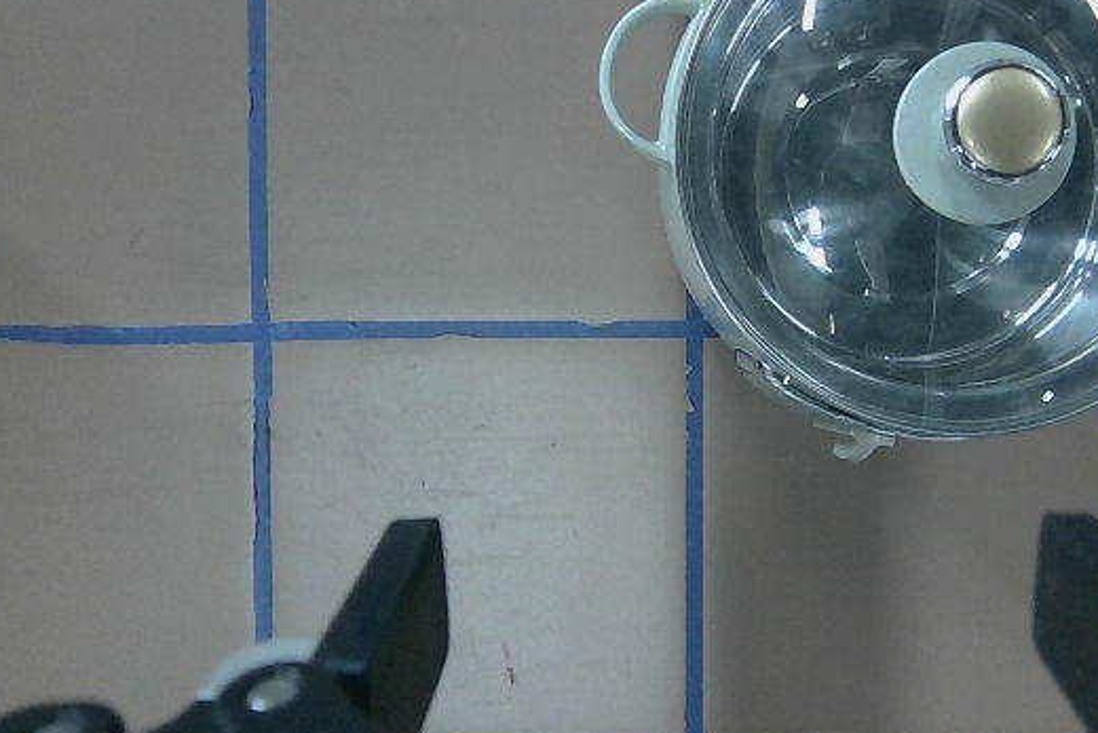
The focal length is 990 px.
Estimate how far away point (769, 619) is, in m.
0.546
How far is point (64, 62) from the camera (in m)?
0.535
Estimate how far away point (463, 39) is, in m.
0.537
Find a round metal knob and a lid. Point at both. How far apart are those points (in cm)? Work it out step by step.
Round metal knob: pixel (1010, 108), depth ~ 34.5 cm
Lid: pixel (961, 138), depth ~ 34.7 cm
Gap across the image ~ 1.9 cm
Depth gap = 34.7 - 34.5 = 0.2 cm
Total distance = sqrt(gap across the image**2 + depth gap**2) = sqrt(1.9**2 + 0.2**2) = 1.9 cm
